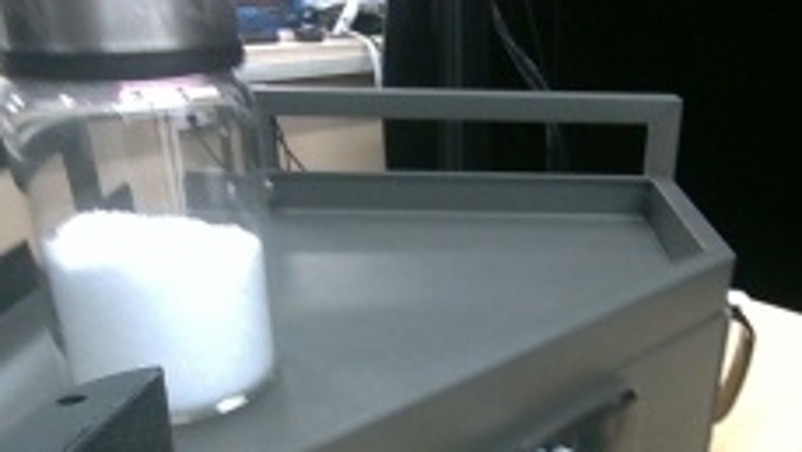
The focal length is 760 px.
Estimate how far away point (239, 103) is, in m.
0.178
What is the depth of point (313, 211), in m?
0.340
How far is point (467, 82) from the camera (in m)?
1.365
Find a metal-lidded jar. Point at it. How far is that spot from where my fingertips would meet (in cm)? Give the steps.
Where the fingertips would meet: pixel (540, 384), depth ≈ 11.4 cm
Metal-lidded jar: pixel (127, 103), depth ≈ 16.1 cm
Ahead = object depth − fingertip depth = 16.1 − 11.4 = 4.7 cm
Right of the fingertips ≈ -8.4 cm
Down from the fingertips ≈ -5.7 cm
Total distance = √(ahead² + right² + down²) = √(4.7² + (-8.4)² + (-5.7)²) = 11.2 cm
